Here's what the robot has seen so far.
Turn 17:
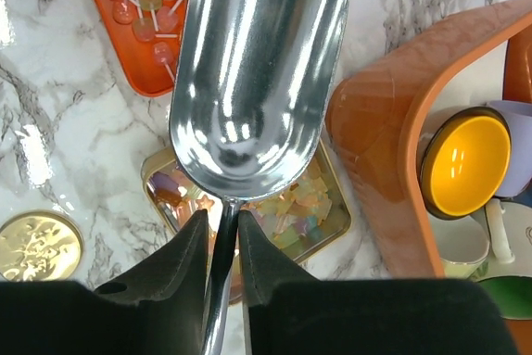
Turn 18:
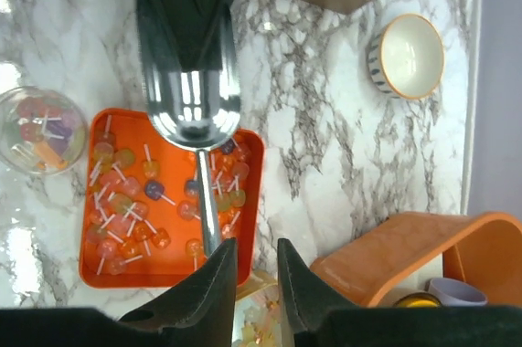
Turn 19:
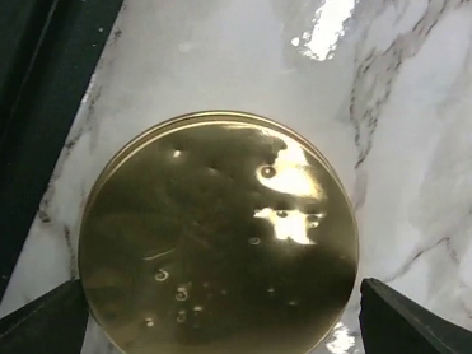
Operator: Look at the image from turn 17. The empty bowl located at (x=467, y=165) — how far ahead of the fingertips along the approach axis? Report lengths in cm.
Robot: 19.2
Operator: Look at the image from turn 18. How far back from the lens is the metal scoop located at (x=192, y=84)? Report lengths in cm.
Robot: 22.0
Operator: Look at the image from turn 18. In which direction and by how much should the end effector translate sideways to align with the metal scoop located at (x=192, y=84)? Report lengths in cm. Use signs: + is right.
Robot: -4.2
